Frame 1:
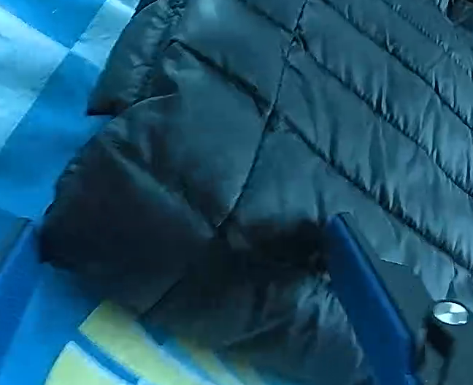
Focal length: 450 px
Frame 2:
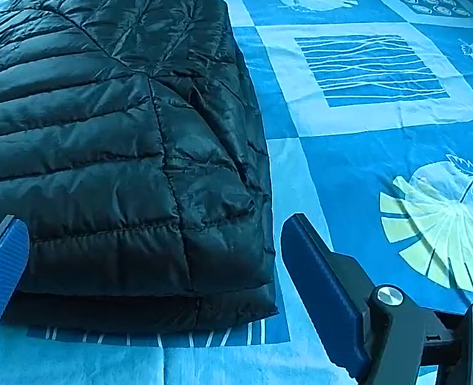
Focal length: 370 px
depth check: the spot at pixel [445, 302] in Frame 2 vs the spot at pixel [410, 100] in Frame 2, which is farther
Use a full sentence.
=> Of the spot at pixel [445, 302] in Frame 2 and the spot at pixel [410, 100] in Frame 2, the more distant from the viewpoint is the spot at pixel [410, 100] in Frame 2.
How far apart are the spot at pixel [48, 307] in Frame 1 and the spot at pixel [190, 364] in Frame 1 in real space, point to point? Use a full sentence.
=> From the spot at pixel [48, 307] in Frame 1 to the spot at pixel [190, 364] in Frame 1 it is 4.7cm.
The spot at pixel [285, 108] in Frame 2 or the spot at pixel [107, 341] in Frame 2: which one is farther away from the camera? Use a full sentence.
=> Checking the spot at pixel [285, 108] in Frame 2 against the spot at pixel [107, 341] in Frame 2, the farther from the camera turns out to be the spot at pixel [285, 108] in Frame 2.
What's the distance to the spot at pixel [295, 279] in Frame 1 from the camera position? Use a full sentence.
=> Along the camera's viewing axis, the spot at pixel [295, 279] in Frame 1 is 12.2cm out.
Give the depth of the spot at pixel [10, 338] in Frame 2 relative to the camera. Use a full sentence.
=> The estimated depth of the spot at pixel [10, 338] in Frame 2 from the camera is 18.7cm.
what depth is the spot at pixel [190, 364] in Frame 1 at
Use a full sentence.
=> Seen from the camera, the spot at pixel [190, 364] in Frame 1 lies at a depth of 13.7cm.
